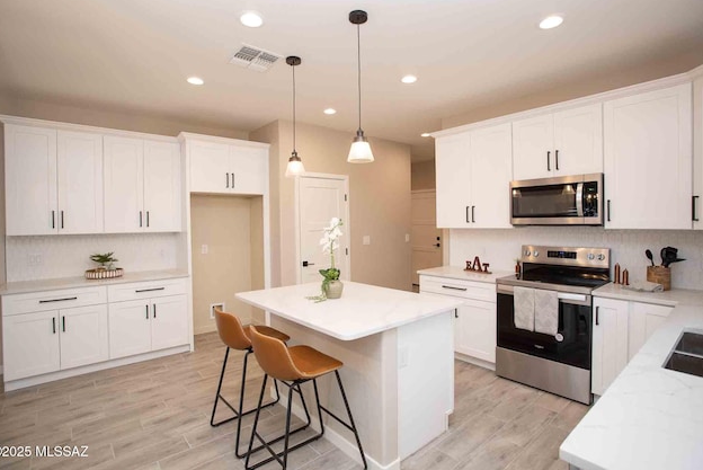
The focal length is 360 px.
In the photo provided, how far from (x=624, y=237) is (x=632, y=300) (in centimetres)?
76

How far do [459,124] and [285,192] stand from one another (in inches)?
88.9

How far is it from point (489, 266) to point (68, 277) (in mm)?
4624

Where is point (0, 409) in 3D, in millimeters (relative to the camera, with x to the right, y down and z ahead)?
(-2837, 1411, 2952)

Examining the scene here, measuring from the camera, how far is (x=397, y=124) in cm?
483

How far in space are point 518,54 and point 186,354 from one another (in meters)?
4.42

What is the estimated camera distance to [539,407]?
2.85 m

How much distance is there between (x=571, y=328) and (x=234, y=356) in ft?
10.9

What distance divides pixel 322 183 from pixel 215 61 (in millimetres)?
2238

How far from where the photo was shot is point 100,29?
242 centimetres

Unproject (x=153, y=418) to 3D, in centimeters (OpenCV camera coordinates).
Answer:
(-151, 140, 279)

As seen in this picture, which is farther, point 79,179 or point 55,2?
point 79,179

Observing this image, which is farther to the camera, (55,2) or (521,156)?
(521,156)

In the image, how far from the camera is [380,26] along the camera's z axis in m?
2.42

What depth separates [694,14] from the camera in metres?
2.29

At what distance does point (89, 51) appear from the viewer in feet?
8.89

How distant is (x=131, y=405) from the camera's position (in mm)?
3010

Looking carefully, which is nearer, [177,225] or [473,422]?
[473,422]

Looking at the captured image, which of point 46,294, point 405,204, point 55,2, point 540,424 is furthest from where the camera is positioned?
point 405,204

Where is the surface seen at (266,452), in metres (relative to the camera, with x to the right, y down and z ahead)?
(-0.55, 1.41, 2.37)

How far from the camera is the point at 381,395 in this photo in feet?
6.78

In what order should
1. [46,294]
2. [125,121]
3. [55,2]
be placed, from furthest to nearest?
1. [125,121]
2. [46,294]
3. [55,2]

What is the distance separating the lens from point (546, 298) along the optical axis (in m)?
3.00
